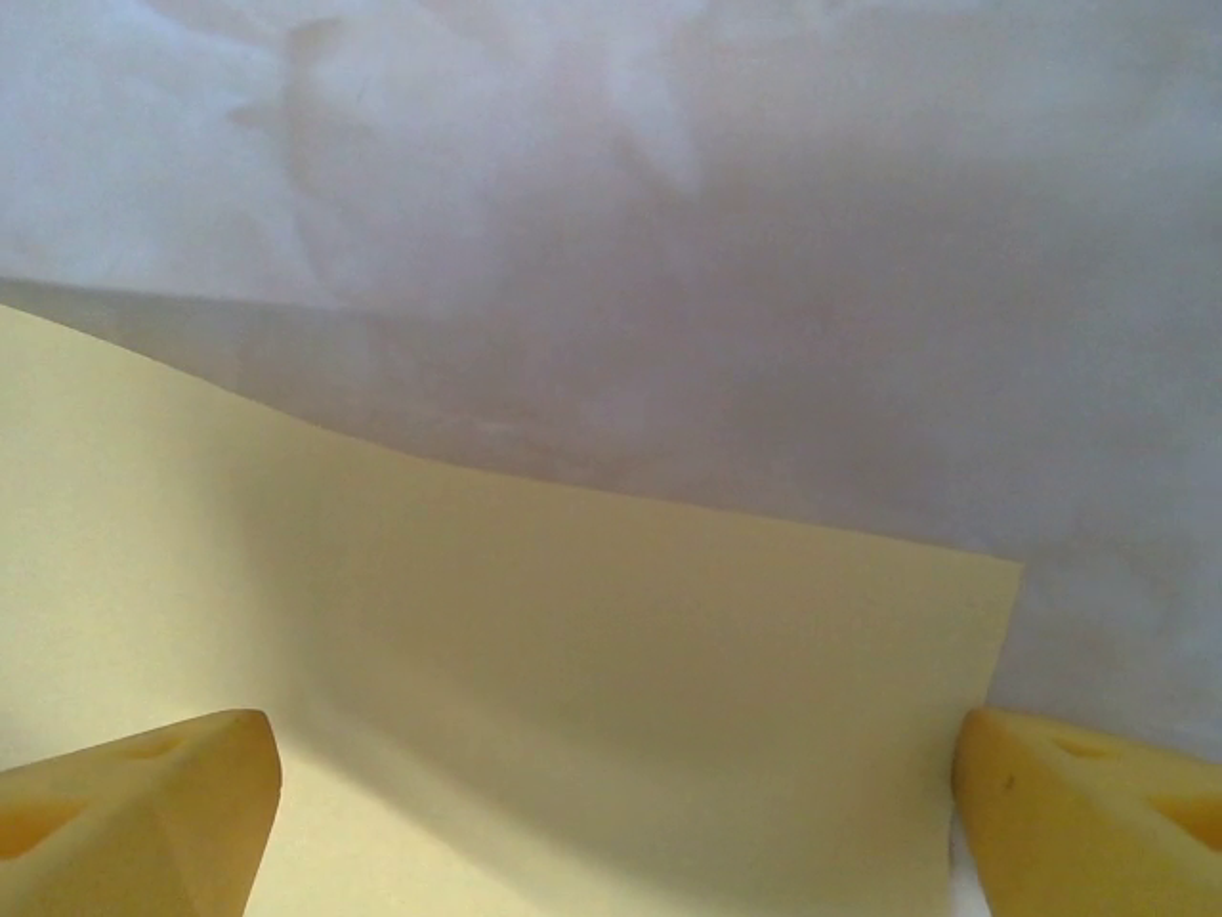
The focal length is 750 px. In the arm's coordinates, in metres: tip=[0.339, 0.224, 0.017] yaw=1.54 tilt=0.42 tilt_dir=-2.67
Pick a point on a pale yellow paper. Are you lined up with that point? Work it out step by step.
Pale yellow paper: at (694, 705)
Where the gripper would land: (628, 723)
Offset right in the picture ≈ 0.009 m
Offset up in the picture ≈ 0.003 m
Picture right, in the arm's axes = (cos(yaw), sin(yaw)) = (cos(1.54), sin(1.54)) = (0.031, 1.000)
Picture up, in the arm's axes = (-sin(yaw), cos(yaw)) = (-1.000, 0.031)
Move = offset right × picture right + offset up × picture up = 0.009 × (0.031, 1.000) + 0.003 × (-1.000, 0.031) = (-0.003, 0.009) m
Goal = tip + move = (0.339, 0.224) + (-0.003, 0.009) = (0.336, 0.233) m
Length of the move = √((-0.003)² + 0.009²) = 0.009 m
Lined up (within 0.02 m)? 0.009 < 0.02, so yes
